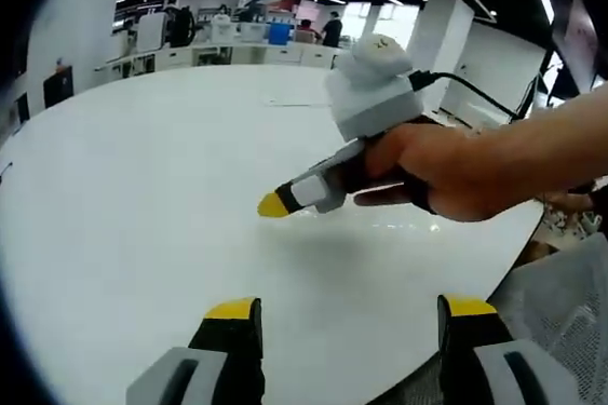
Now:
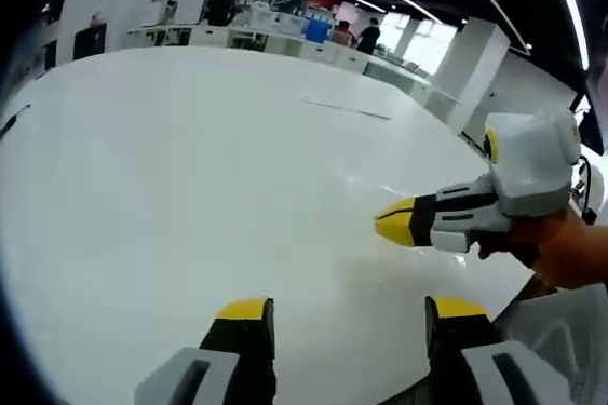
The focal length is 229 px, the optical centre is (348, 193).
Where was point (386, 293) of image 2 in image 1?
[373, 280]
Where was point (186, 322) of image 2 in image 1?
[184, 338]
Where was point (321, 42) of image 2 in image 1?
[285, 44]
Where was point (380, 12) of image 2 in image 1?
[340, 4]
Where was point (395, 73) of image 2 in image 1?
hidden
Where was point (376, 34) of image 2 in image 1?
[338, 26]
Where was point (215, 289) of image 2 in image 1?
[206, 303]
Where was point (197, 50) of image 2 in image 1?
[162, 75]
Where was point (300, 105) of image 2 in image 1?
[268, 110]
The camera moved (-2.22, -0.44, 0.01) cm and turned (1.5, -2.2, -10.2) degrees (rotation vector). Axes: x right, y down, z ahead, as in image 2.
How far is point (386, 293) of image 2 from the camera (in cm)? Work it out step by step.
In image 1: (373, 280)
Lens distortion: too large to triangulate
Estimated depth ≈ 22.6 cm
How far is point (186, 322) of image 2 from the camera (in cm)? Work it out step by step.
In image 1: (184, 338)
Lens distortion: too large to triangulate
Estimated depth ≈ 12.6 cm
